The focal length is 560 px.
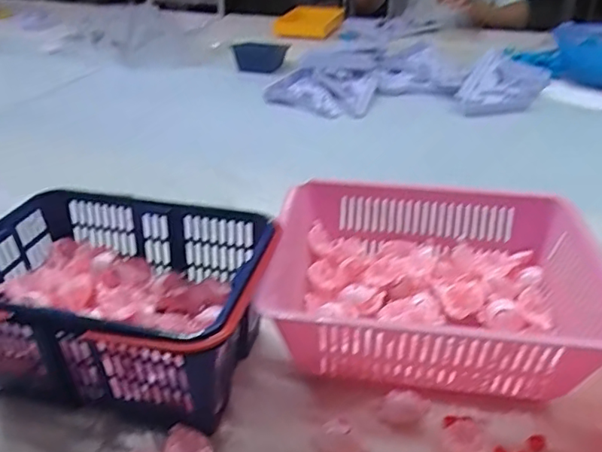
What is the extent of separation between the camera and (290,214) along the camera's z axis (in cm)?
53.7

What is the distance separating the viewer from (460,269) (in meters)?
0.542

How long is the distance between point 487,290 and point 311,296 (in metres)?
0.161

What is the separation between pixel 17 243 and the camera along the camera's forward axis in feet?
1.541

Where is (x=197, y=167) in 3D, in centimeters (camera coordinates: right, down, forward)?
(-29.4, -16.6, 158.1)

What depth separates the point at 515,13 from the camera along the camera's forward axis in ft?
5.368

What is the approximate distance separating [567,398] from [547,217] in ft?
0.557

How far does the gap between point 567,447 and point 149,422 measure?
309 mm

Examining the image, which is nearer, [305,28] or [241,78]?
[241,78]

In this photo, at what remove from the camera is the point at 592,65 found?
1.066 meters

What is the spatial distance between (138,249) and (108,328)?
0.169 meters

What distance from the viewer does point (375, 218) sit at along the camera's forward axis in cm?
55.8

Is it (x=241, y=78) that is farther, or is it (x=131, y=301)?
(x=241, y=78)

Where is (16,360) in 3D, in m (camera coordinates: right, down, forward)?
(-0.209, 0.099, 0.409)

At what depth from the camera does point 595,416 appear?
429mm

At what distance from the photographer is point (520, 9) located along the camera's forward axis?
162.6 cm

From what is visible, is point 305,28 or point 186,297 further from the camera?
point 305,28

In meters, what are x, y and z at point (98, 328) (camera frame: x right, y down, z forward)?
(-0.128, 0.065, 0.352)

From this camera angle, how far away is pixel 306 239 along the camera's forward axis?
54.6 centimetres

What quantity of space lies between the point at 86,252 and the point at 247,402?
0.194 metres

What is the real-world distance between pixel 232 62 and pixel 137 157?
0.352m

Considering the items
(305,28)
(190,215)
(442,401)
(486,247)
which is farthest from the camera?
(305,28)

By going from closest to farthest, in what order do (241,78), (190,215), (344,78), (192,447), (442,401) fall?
(192,447) → (442,401) → (190,215) → (344,78) → (241,78)
